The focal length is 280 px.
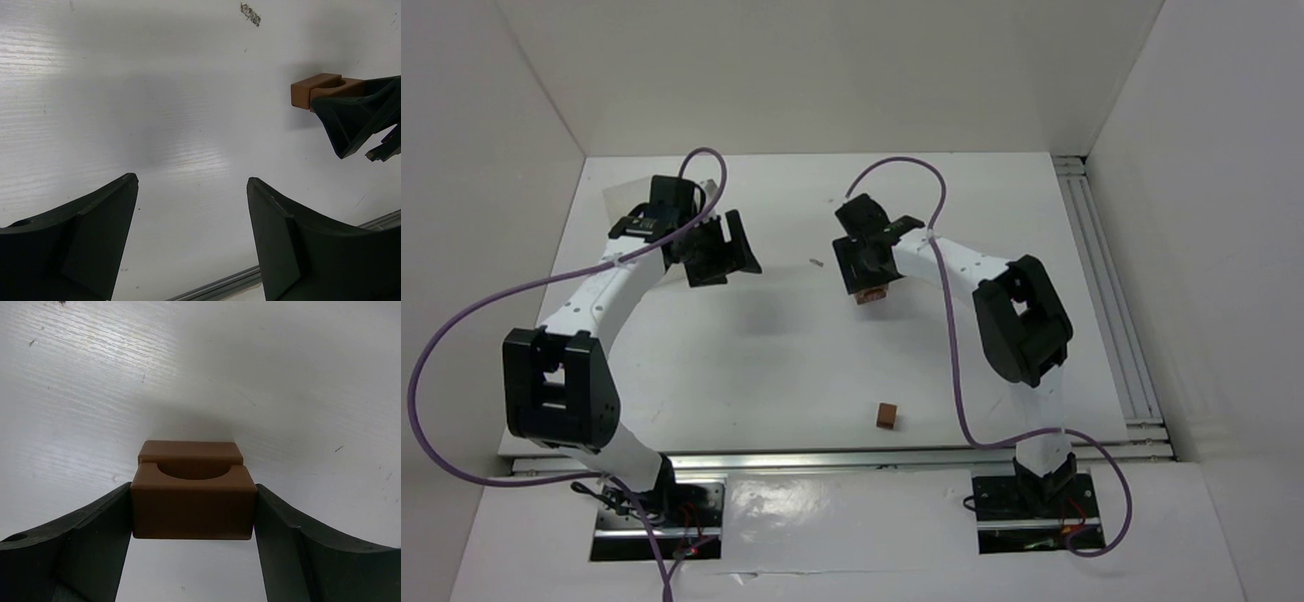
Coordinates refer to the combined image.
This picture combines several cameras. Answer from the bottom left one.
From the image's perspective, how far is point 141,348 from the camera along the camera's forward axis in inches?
6.32

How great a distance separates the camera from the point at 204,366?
0.165m

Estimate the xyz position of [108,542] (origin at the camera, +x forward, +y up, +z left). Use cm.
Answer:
(10.7, -3.6, 3.6)

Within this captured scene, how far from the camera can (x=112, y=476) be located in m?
0.186

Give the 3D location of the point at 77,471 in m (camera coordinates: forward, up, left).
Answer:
(0.184, -0.013, 0.082)

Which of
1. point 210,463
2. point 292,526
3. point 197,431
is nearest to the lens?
point 292,526

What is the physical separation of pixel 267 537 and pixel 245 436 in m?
0.083

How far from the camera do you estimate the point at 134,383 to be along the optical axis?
16.7 cm

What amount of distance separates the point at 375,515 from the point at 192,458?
156 millimetres

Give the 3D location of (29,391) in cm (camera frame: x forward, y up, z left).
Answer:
(16.6, 3.7, 10.3)

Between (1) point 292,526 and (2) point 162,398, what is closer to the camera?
(1) point 292,526

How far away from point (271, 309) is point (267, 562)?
135 millimetres

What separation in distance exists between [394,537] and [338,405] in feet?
0.407

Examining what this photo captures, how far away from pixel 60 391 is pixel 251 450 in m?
0.126

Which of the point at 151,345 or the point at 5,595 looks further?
the point at 151,345

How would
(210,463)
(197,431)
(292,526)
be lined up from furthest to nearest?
(197,431)
(210,463)
(292,526)

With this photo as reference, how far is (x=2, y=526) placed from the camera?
196 millimetres

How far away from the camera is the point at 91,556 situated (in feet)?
0.299

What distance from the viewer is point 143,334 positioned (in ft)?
0.519

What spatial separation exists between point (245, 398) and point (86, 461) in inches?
4.41

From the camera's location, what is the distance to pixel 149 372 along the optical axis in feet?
0.542

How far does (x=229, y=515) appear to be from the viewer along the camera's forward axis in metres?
0.129
